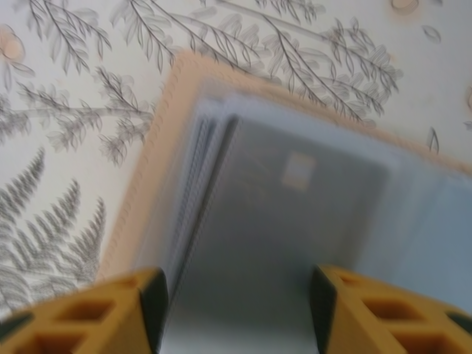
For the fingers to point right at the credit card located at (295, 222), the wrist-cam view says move up.
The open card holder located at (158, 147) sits 5.5 cm from the gripper's fingertips.
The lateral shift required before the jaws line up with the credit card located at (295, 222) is 1.9 cm to the right.
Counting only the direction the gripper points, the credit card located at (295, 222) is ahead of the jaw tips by 1.0 cm.
